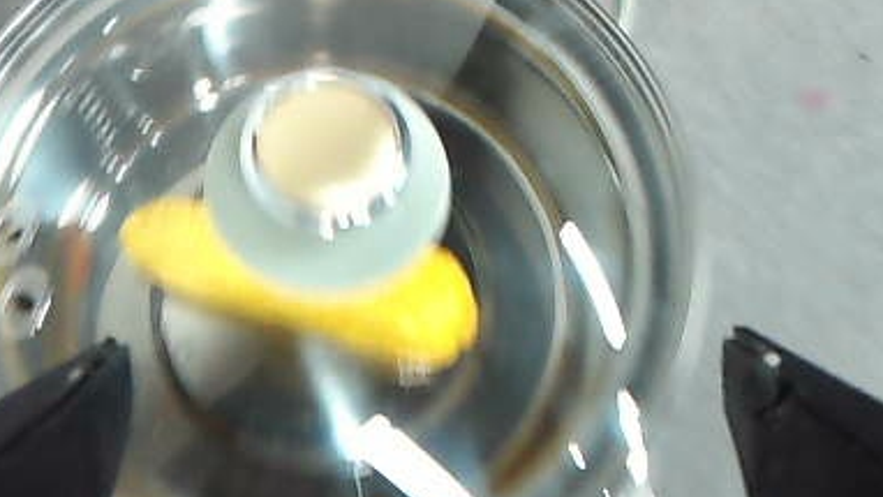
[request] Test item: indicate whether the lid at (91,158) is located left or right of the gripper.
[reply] Left.
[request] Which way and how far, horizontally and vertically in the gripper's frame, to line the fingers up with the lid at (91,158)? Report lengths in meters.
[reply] 0.116 m to the left and 0.056 m down.
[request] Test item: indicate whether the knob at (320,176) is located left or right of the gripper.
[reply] Left.
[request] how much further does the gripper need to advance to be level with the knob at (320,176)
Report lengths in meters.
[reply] About 0.146 m.
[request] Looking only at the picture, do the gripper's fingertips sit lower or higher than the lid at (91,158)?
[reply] Lower.
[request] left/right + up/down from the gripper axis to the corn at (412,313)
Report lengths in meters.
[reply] 0.006 m to the left and 0.110 m down.
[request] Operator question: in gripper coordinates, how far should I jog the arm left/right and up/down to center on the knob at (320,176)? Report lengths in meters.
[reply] 0.029 m to the left and 0.032 m down.
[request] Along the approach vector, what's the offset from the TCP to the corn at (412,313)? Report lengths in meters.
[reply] About 0.212 m.
